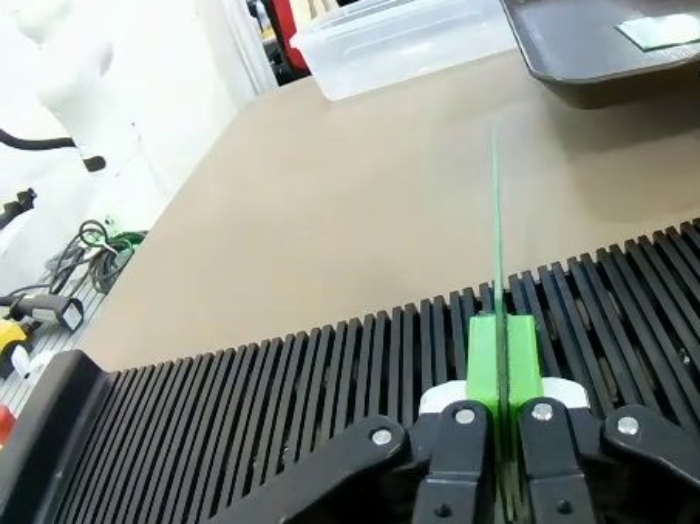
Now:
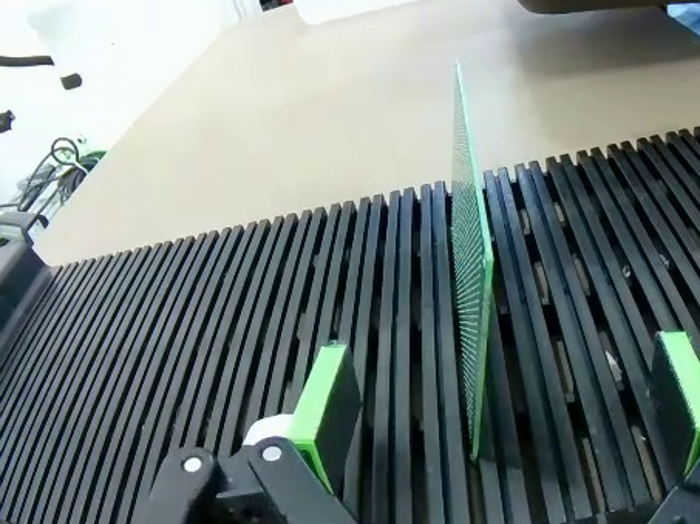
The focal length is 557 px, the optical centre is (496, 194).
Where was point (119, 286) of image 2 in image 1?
[187, 396]
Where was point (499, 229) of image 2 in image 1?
[561, 326]
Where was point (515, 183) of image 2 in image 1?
[570, 277]
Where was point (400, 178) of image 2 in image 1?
[454, 274]
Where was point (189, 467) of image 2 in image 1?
on the gripper
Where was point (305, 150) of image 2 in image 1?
[352, 244]
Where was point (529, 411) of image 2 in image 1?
hidden
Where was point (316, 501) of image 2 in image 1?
on the gripper
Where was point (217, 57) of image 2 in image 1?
[242, 137]
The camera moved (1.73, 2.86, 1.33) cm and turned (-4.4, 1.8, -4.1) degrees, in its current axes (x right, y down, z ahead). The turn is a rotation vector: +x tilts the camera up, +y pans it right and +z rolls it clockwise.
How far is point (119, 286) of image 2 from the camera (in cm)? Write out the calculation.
In image 1: (187, 396)
Lens distortion: too large to triangulate
Depth by eye ≈ 25.1 cm
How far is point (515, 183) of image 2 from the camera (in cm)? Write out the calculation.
In image 1: (570, 277)
Lens distortion: small
Corrected for the turn = (570, 277) rotated by (4.4, -1.8, 4.1) degrees = (547, 238)
Parallax in y = 238 − 183 = 55 px
Pixels from centre = 238 − 194 = 44 px
Depth = (focal length × move down − pixels from centre × move ahead) ÷ parallax = (557 × 2.86 − 44 × 1.33) ÷ 55 = (1593.02 − 58.52) ÷ 55 = 1534.5 ÷ 55 = 27.9 cm
